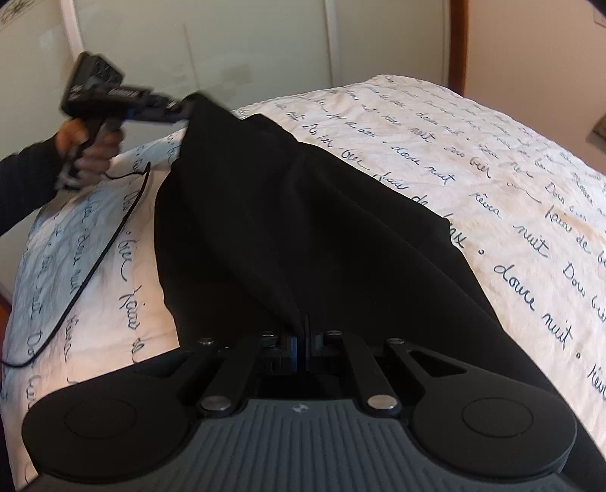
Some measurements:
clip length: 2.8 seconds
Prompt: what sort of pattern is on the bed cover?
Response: dark blue cursive handwriting-style words

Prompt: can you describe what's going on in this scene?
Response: a gripper in the foreground is holding a piece of black cloth over a bed. on the left, a person's hand holds another black device with a cable, which has hold of the cloth's other end. the bed has a pale cover with writing on it, and there are light panels and a wall behind it.

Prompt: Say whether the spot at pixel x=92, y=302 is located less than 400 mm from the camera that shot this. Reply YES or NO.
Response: YES

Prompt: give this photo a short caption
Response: handheld grippers lifting black fabric on a bed

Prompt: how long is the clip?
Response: the clip is 2.8 seconds long.

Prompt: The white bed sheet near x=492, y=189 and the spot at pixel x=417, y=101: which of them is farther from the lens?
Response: The spot at pixel x=417, y=101

